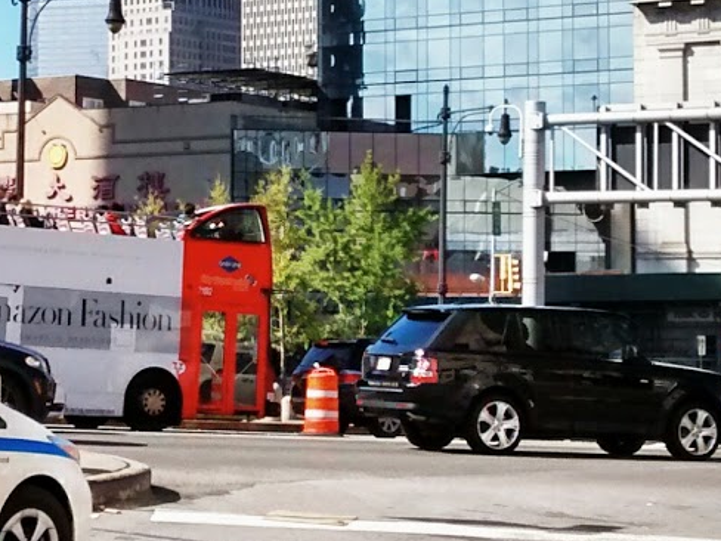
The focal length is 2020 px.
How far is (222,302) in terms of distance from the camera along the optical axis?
3506 centimetres

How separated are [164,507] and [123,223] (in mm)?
17907

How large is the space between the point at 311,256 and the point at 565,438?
162 feet

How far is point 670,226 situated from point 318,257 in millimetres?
12675

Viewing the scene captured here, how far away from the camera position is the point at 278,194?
79.6 meters

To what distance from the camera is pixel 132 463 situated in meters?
17.8

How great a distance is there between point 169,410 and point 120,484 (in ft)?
54.8

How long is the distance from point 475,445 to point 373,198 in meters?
50.7

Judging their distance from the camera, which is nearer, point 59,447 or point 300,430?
point 59,447

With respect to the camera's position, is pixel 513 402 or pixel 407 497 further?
pixel 513 402

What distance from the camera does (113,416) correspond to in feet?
113

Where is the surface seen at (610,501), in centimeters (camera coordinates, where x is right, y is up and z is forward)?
(214, -197, 1759)

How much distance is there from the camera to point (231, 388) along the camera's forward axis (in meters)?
36.6

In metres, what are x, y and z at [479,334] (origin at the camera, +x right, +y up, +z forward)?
(1.39, -0.75, 23.85)

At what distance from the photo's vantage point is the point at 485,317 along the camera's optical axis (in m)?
23.9

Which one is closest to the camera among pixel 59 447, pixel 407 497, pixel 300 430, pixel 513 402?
pixel 59 447

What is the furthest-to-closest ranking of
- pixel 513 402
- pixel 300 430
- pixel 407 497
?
1. pixel 300 430
2. pixel 513 402
3. pixel 407 497

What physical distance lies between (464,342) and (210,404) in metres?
13.4

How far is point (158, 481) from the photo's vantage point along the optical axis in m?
18.1

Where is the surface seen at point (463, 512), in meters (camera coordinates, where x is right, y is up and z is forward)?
(0.81, -1.90, 16.19)

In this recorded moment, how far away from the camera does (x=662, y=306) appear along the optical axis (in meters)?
72.8

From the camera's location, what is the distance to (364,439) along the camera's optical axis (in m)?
28.2

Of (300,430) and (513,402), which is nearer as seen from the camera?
(513,402)
